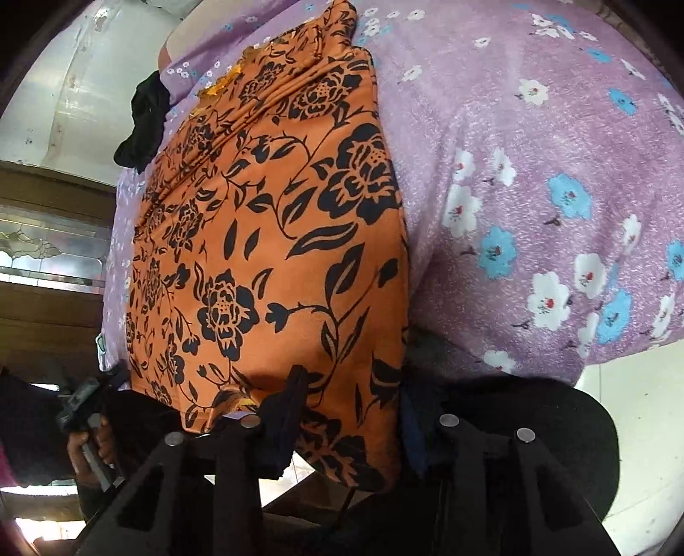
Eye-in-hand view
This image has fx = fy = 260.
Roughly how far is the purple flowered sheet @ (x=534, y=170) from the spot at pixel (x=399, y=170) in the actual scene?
approximately 7.5 cm
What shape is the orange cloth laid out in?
The orange cloth is laid out in a long, roughly rectangular shape.
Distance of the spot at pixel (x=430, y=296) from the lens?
approximately 12.6 cm
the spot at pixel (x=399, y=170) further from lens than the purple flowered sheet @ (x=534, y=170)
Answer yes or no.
yes
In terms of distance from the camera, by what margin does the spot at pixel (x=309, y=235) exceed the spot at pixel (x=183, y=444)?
approximately 9.2 cm
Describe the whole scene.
A piece of orange fabric with a black floral pattern lies on a light purple sheet printed with white and blue flowers. A black gripper is at the bottom of the view, near the lower edge of the orange fabric. On the left, a hand holds another dark device, and there is a small black cloth near the top left.
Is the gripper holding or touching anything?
Yes, the gripper's jaws are at the lower edge of the orange cloth and appear to be gripping or touching it.
